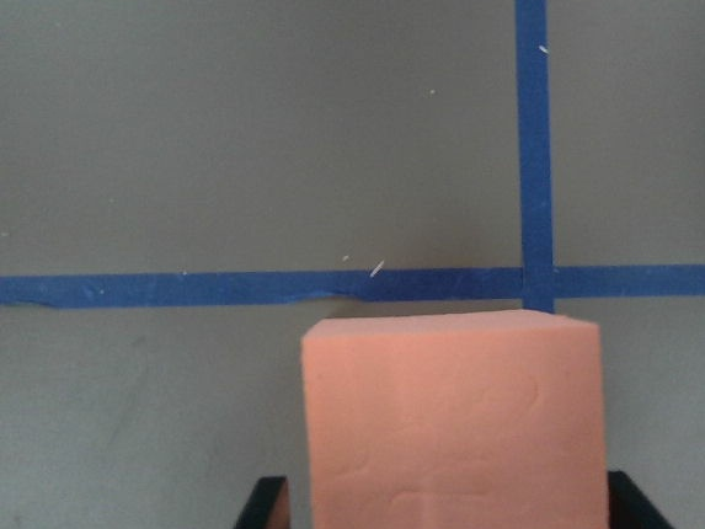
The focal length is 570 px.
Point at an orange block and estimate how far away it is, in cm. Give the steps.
Pixel: (454, 439)
Endpoints: (310, 457), (604, 443)
Size in pixels = sqrt((604 - 310)^2 + (457 - 443)^2) = 294 px
Real size ≈ 6.0 cm
Distance from the camera = focal length * real size / size in pixels = 570 * 6.0 / 294 = 11.6 cm
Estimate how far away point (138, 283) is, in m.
0.169
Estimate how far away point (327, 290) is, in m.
0.173
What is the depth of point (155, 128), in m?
0.169
